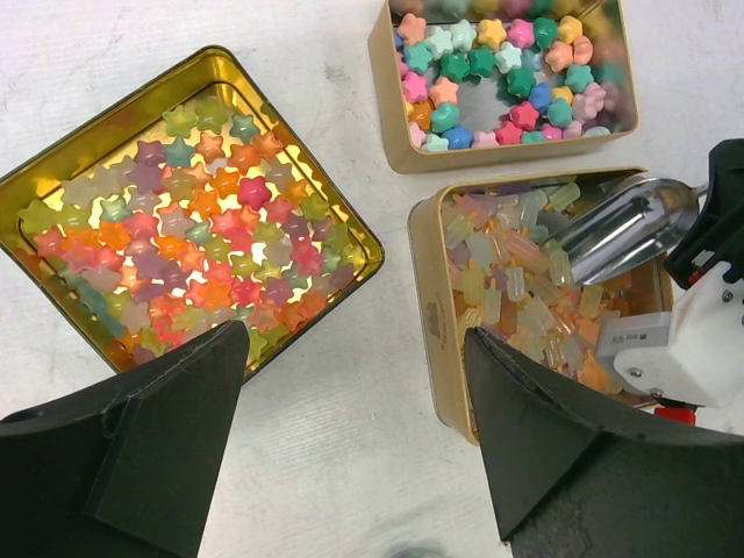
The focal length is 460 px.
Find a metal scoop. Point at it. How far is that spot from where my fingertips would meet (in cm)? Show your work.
Where the fingertips would meet: pixel (354, 337), depth ≈ 14.9 cm
Metal scoop: pixel (622, 227), depth ≈ 31.3 cm
Forward = object depth - fingertip depth = 31.3 - 14.9 = 16.4 cm
Right of the fingertips ≈ 18.0 cm
Down from the fingertips ≈ -5.6 cm
Distance = √(forward² + right² + down²) = √(16.4² + 18.0² + (-5.6)²) = 25.0 cm
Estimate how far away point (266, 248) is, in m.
0.315
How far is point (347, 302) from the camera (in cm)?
34.0
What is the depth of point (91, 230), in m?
0.288
